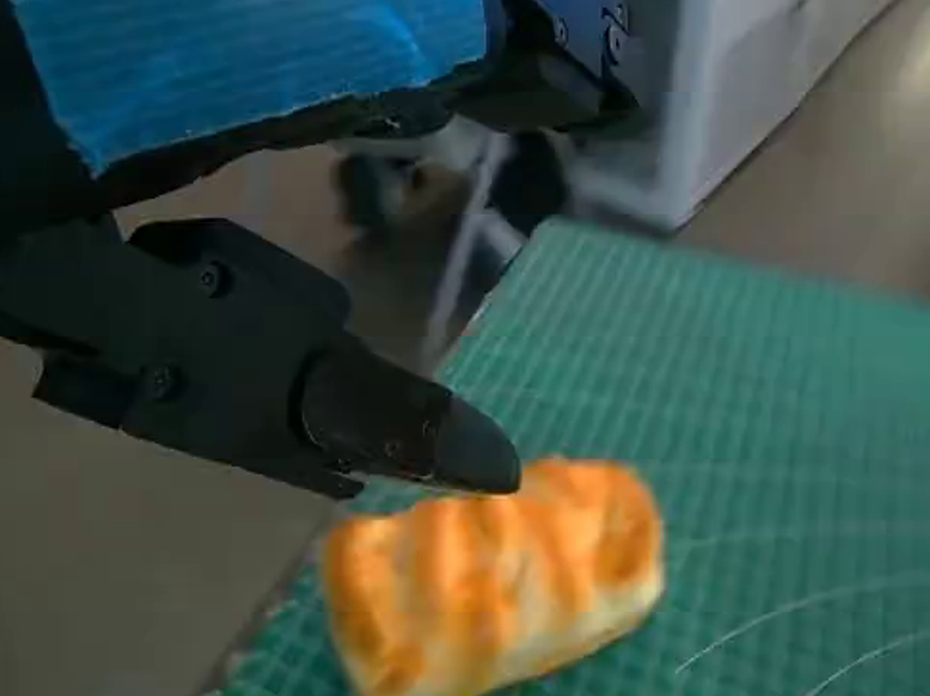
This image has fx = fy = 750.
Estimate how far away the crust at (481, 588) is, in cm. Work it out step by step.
True span ≈ 9.9 cm
Edge pixels: (332, 633), (662, 535)
Span in the image = sqrt((662 - 332)^2 + (633 - 535)^2) = 344 px
Depth = focal length * true span / span in the image = 750 * 9.9 / 344 = 21.6 cm
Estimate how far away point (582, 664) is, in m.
0.246
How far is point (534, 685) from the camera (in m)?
0.240
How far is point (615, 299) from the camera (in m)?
0.387
